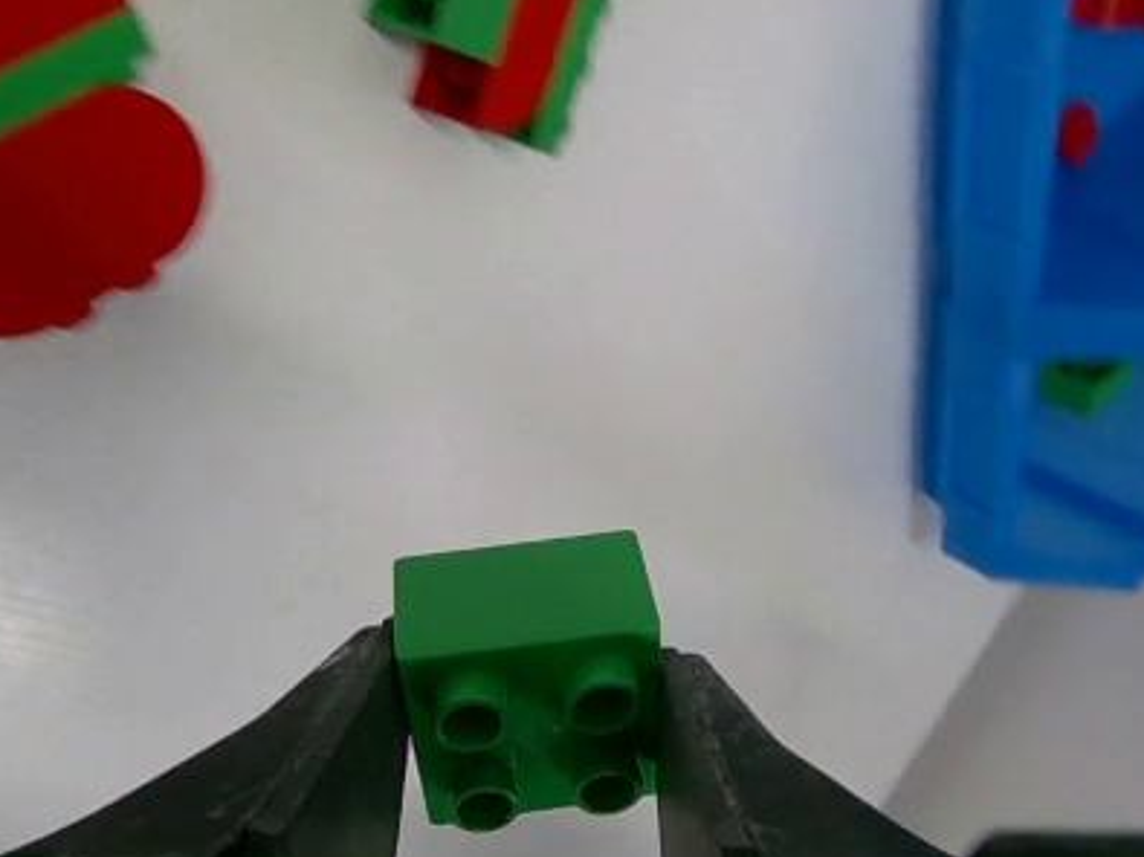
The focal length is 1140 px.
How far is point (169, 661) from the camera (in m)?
0.33
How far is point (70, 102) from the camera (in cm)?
21.8
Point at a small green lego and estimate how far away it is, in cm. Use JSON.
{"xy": [528, 644], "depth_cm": 13.3}
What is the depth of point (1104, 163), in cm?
52.6
